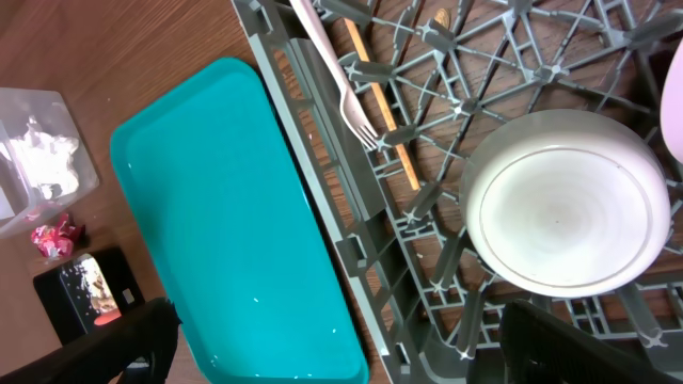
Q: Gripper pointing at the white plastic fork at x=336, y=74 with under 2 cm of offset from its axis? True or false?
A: False.
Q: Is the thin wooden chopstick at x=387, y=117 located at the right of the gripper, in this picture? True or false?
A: True.
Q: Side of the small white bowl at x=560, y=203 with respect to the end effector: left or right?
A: right
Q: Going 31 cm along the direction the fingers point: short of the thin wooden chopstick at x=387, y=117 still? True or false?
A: False.
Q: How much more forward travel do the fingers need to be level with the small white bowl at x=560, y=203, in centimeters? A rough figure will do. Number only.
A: 10
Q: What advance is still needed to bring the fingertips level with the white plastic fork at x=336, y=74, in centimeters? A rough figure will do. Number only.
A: 23
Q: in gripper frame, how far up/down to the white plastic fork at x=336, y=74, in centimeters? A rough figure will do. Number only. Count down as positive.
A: -4
